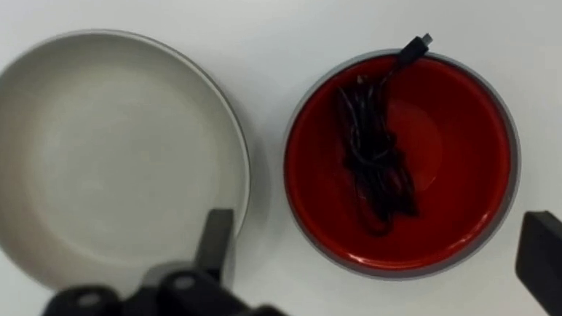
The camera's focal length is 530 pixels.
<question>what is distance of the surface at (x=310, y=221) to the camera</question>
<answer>40.5 centimetres or so.</answer>
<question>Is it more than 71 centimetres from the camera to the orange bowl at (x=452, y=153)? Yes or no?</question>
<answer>no</answer>
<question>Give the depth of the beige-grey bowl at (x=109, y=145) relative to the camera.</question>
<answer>About 45.4 centimetres from the camera.</answer>
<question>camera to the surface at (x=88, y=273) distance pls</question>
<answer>45.3 centimetres, roughly.</answer>
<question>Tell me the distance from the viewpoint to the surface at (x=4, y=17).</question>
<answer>The depth is 44.2 centimetres.</answer>
